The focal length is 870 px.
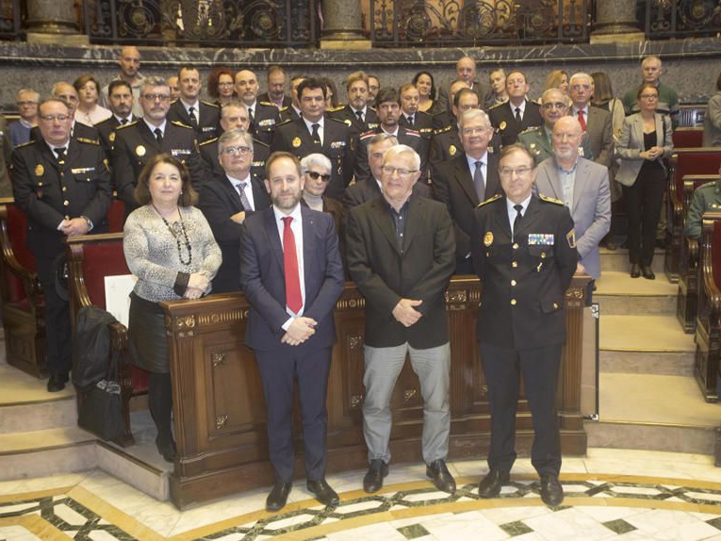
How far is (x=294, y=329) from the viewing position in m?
3.78

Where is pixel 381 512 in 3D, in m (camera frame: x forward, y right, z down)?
(4.00, 0.10, 1.11)

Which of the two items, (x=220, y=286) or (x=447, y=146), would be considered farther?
(x=447, y=146)

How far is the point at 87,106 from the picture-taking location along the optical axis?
6.23 metres

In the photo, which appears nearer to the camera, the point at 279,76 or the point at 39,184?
the point at 39,184

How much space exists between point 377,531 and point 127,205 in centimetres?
240

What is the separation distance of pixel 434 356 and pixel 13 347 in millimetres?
2760

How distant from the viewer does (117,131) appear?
16.8 feet

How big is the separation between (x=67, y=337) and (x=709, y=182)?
170 inches

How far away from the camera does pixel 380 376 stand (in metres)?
4.09

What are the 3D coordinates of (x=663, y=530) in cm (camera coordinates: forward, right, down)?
(379, 132, 113)

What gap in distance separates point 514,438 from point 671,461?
3.27ft

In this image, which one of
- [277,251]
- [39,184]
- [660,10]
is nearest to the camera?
[277,251]

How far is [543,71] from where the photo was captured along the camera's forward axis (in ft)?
29.5

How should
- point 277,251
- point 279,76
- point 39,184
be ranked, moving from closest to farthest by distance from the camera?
point 277,251 → point 39,184 → point 279,76

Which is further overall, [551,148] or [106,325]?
[551,148]

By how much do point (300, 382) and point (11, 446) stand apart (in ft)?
5.55

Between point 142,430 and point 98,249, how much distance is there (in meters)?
1.00

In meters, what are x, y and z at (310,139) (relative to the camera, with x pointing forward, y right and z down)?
(5.46, -0.31, -0.82)

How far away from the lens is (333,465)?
4415 mm

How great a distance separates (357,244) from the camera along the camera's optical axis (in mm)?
4024

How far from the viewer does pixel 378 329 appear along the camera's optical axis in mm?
4023

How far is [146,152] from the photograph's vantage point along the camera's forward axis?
506 cm
